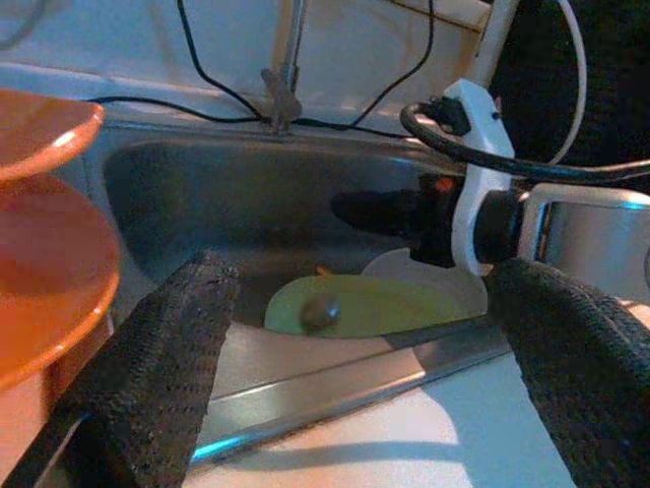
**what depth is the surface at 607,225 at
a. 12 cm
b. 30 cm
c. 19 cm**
c. 19 cm

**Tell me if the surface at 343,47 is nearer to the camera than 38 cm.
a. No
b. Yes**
a. No

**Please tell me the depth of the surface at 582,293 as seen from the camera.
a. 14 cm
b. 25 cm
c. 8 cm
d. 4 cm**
c. 8 cm

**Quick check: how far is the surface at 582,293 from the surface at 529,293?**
1 cm

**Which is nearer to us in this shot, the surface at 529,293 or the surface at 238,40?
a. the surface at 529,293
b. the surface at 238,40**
a. the surface at 529,293

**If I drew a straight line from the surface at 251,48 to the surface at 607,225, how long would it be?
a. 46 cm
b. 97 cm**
a. 46 cm

